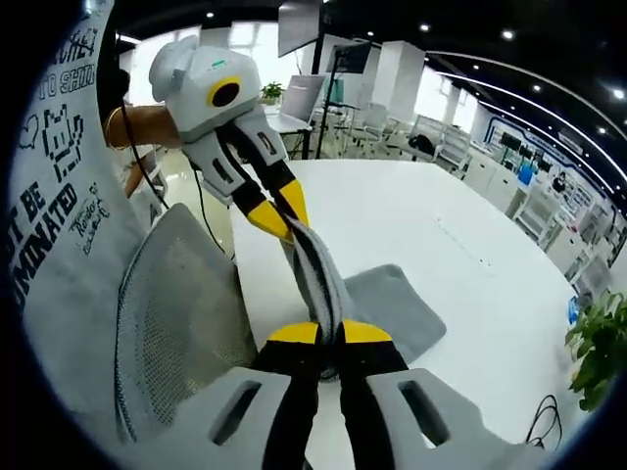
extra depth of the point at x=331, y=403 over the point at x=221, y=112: 0.07 m.
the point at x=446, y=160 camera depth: 2.50 m.
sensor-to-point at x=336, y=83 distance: 1.62 m.
